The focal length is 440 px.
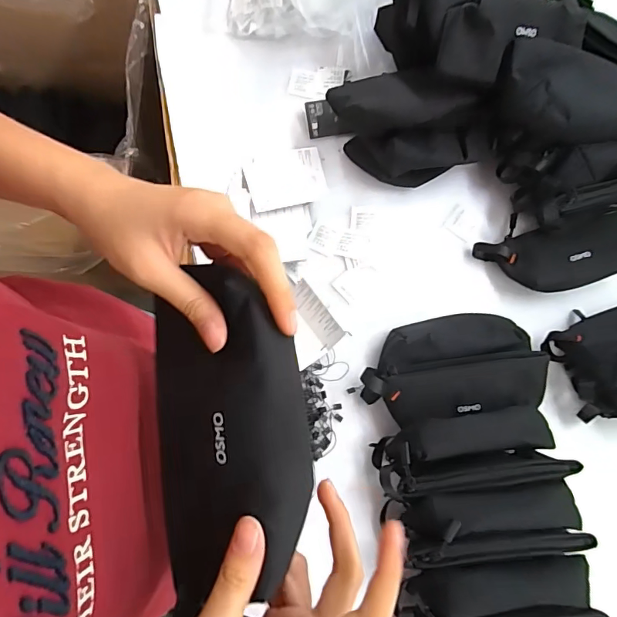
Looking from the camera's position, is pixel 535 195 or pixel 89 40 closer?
pixel 535 195

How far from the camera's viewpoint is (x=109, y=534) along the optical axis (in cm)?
23.5

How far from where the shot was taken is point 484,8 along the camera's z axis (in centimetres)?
49.3

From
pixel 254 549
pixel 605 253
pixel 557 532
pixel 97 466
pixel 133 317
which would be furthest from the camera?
pixel 605 253

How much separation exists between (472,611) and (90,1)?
1.177 meters

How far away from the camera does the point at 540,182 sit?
577mm

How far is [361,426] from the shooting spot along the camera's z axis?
0.554 m

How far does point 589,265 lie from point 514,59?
0.270 meters

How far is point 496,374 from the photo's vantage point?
1.721 feet

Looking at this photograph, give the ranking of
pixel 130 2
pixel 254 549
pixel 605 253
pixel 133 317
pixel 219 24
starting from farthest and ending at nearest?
pixel 130 2, pixel 219 24, pixel 605 253, pixel 133 317, pixel 254 549

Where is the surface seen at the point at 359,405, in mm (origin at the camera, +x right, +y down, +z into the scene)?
(64, 124, 560)

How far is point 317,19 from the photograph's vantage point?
0.635 meters

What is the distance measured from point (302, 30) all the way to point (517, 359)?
552 mm

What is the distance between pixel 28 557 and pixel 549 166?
638 millimetres

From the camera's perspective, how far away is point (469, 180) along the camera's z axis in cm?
62.4

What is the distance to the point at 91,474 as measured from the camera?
230mm

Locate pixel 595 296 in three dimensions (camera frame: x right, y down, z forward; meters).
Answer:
(0.390, -0.015, 0.602)

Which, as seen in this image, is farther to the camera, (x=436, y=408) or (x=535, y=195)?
(x=535, y=195)

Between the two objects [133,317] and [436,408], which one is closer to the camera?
[133,317]

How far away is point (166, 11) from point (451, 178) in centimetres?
49.2

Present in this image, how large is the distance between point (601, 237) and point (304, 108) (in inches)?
17.38

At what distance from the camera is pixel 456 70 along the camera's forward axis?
534mm

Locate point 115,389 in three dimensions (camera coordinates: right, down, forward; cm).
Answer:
(-11.6, 4.9, 26.3)
